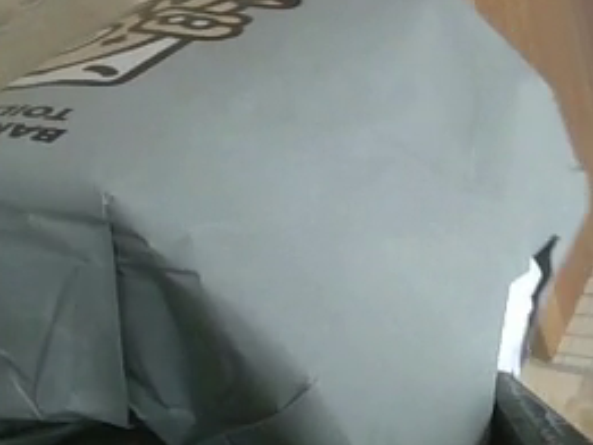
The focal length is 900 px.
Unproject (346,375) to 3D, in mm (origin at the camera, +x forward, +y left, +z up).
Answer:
(102, -6, -18)

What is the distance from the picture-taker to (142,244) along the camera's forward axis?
0.322 ft

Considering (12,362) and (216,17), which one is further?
(216,17)

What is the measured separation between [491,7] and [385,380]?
0.251 metres

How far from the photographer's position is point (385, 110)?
126mm

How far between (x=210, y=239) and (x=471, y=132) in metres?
0.052

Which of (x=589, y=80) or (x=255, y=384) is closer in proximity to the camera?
(x=255, y=384)

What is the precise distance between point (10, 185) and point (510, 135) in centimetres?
7.7

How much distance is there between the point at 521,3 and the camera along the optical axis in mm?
349

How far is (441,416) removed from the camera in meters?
0.112

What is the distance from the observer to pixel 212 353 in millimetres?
100

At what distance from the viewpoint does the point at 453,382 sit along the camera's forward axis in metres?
0.115

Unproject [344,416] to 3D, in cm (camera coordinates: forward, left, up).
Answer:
(10.0, -0.5, -2.2)

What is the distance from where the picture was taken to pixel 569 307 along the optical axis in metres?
0.415

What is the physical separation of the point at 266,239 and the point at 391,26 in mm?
51

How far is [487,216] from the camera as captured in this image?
0.425 feet

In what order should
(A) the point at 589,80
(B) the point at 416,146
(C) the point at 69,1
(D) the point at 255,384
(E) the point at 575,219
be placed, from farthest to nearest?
1. (A) the point at 589,80
2. (C) the point at 69,1
3. (E) the point at 575,219
4. (B) the point at 416,146
5. (D) the point at 255,384

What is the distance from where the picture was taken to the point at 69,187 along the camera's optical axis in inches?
3.93

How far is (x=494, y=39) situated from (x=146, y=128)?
0.223ft

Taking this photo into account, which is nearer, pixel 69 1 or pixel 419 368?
pixel 419 368

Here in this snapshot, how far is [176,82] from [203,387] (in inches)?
1.60

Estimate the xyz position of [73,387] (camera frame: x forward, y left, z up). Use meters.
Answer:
(0.104, 0.026, -0.019)

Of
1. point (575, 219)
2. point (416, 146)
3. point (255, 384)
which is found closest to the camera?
point (255, 384)
